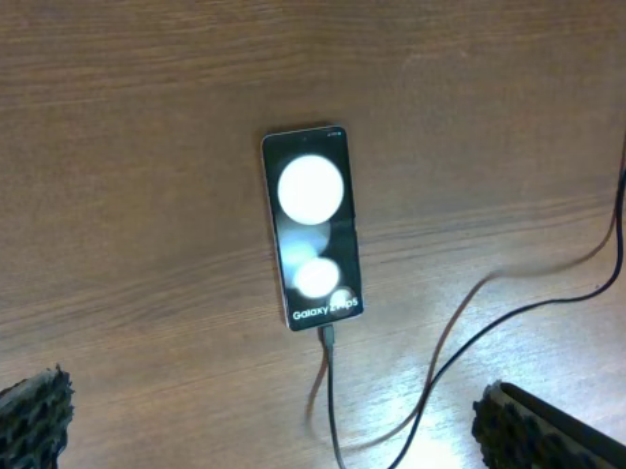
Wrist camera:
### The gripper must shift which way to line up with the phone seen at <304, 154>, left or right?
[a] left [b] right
b

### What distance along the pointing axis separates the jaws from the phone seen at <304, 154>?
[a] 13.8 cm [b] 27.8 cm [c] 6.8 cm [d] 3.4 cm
b

